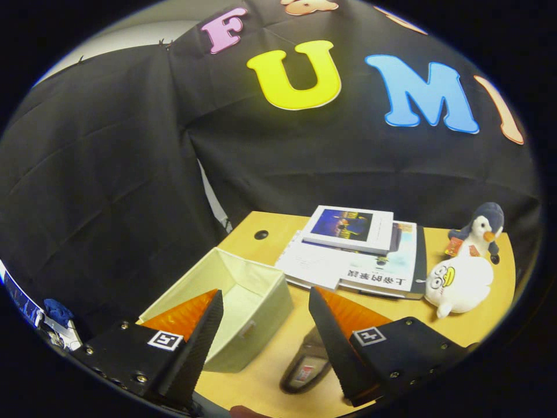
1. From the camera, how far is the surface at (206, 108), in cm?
About 75.8 cm
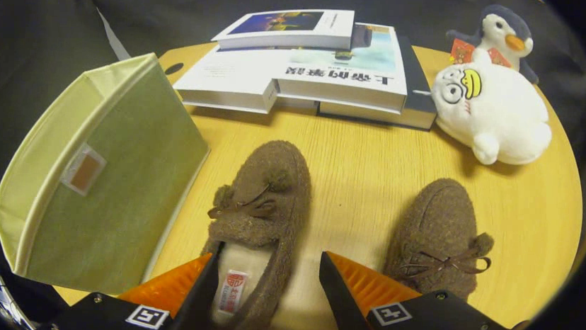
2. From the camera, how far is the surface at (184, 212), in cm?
About 26.4 cm
